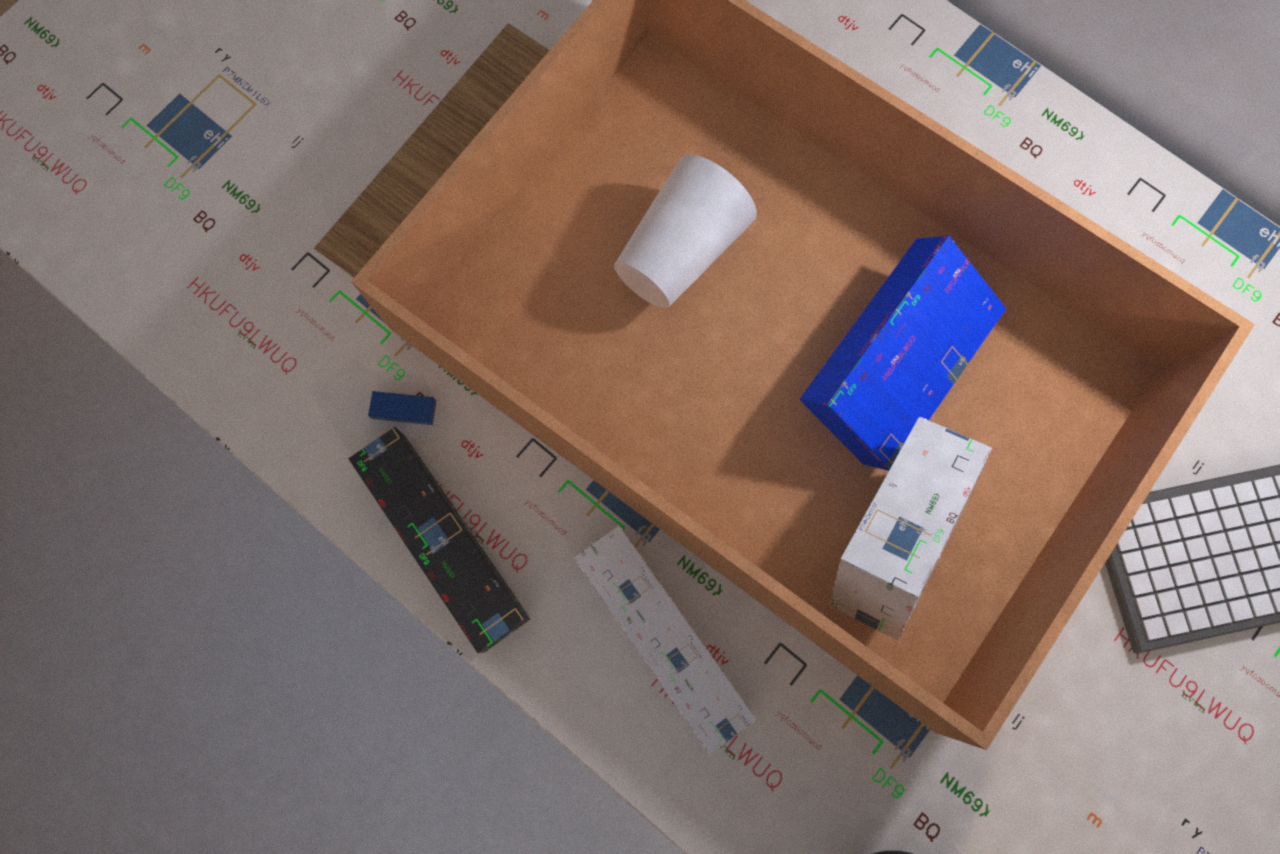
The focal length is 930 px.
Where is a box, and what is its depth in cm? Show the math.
Pixel: (665, 639)
Edges: (595, 542), (733, 736)
Size in the image = √((733 − 595)² + (736 − 542)²) = 238 px
Actual size ≈ 19.2 cm
Depth = focal length × actual size / size in the image = 930 × 19.2 / 238 = 75.0 cm
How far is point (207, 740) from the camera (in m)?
1.670
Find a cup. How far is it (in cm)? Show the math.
Pixel: (684, 230)
Edges: (629, 287), (730, 174)
Size in the image = √((730 − 629)² + (287 − 174)²) = 152 px
Actual size ≈ 13.1 cm
Depth = focal length × actual size / size in the image = 930 × 13.1 / 152 = 80.2 cm
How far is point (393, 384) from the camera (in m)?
0.850
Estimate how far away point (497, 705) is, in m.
1.681
